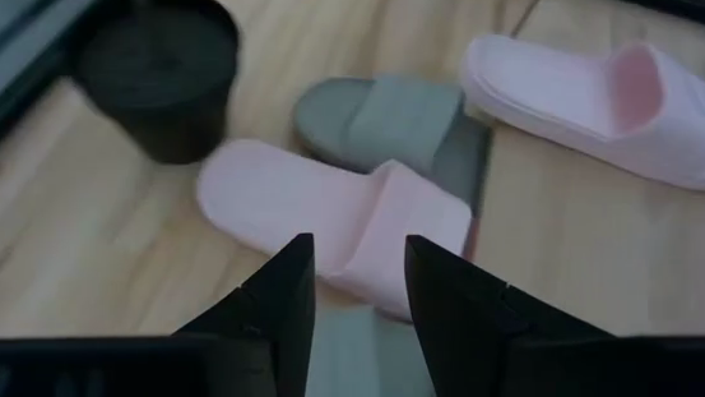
Query: Is nudging the strap seen at column 404, row 116 to the right in the camera frame the way to close the gap between it and the gripper?
Result: No
Query: To keep the dark pot seen at column 152, row 61 in the shot while discarding one half, left or right, which half goes?
Result: Right
